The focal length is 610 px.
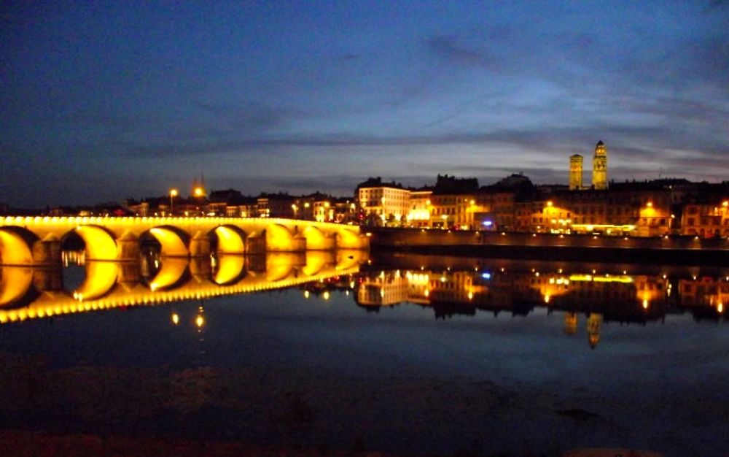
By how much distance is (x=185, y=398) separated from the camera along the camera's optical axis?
449 inches

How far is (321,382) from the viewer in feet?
42.1

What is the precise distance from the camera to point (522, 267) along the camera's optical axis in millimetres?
44656

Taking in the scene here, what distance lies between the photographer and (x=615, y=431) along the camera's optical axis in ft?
33.5

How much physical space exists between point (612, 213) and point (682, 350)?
2343 inches

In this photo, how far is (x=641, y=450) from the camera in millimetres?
8836

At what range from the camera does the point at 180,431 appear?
380 inches

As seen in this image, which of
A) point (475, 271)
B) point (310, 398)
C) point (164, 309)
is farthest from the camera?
point (475, 271)

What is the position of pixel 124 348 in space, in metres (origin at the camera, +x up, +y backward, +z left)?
(-3.20, -16.31, 6.41)

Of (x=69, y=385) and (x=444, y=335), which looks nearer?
(x=69, y=385)

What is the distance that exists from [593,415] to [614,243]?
43639 millimetres

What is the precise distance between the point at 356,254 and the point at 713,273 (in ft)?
97.8

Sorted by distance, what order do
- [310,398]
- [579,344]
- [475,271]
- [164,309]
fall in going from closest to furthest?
[310,398], [579,344], [164,309], [475,271]

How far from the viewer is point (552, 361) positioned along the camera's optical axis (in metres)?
15.5

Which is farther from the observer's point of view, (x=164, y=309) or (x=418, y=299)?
(x=418, y=299)

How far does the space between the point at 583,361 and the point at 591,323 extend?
21.1 ft

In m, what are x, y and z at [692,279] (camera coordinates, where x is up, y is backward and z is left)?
(-3.11, -37.06, -19.90)

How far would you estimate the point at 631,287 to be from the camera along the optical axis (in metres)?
32.6

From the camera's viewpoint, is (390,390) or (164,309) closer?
(390,390)

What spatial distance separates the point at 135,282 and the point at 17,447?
25538 mm

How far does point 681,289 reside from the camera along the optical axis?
106 feet

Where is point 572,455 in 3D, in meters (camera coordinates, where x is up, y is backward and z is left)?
(-3.07, -8.27, -2.82)

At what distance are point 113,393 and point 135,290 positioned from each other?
18489mm
